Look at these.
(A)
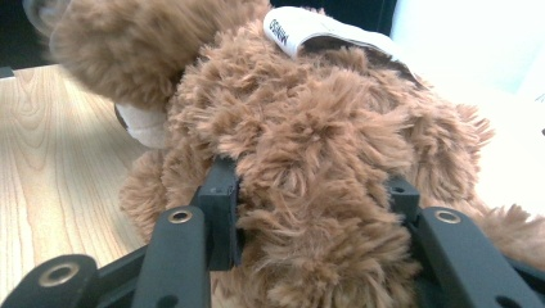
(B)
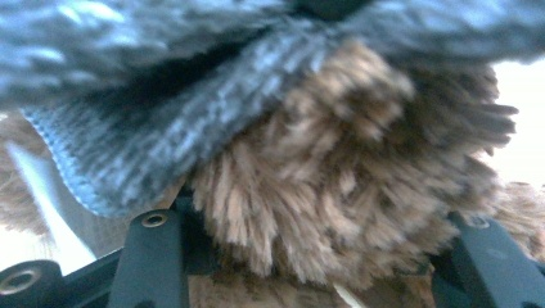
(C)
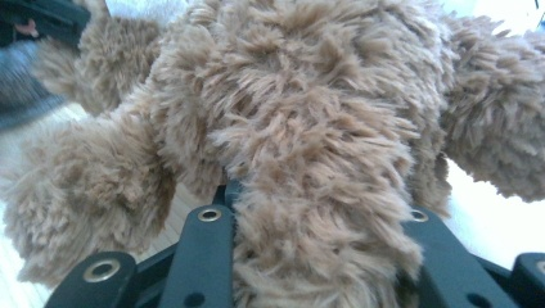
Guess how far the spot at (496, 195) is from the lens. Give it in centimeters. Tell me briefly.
Roughly 20.1 cm.
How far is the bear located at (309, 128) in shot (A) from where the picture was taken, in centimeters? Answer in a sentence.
That's 8.3 cm.
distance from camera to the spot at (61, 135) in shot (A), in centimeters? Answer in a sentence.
The camera is 25.9 cm from the spot at (61, 135) in shot (A).
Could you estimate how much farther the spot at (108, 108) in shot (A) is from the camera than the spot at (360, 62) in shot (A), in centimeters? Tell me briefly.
Around 20.5 cm deeper.
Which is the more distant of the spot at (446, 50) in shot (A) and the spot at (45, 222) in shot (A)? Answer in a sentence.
The spot at (446, 50) in shot (A) is further.
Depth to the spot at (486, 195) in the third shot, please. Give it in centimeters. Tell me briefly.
About 20.1 cm.
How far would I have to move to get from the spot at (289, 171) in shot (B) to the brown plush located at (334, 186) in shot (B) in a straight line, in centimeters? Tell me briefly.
Roughly 1.1 cm in a straight line.
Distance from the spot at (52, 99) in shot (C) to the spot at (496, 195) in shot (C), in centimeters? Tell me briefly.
approx 41.5 cm
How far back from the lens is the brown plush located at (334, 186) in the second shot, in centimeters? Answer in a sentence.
It's roughly 6.4 cm from the lens.
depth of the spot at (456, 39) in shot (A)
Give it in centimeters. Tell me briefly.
136.7 cm.
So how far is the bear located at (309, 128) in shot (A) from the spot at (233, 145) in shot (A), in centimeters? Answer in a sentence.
They're about 2.4 cm apart.
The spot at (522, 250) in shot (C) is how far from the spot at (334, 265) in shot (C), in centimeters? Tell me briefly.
~17.9 cm
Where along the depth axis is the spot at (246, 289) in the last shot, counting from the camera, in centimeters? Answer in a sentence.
It's 6.5 cm away.
